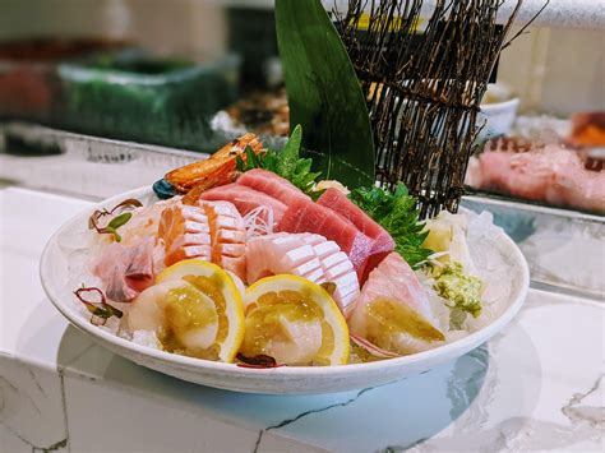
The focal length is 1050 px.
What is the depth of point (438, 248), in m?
0.611
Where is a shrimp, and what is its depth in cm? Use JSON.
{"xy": [213, 166], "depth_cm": 68.9}
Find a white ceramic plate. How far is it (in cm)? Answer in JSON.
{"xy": [273, 375], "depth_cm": 49.6}
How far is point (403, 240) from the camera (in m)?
0.606
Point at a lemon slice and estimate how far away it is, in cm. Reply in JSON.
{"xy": [294, 323], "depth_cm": 51.3}
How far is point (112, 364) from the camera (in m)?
0.574
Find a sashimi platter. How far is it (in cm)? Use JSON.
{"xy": [282, 277], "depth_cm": 52.3}
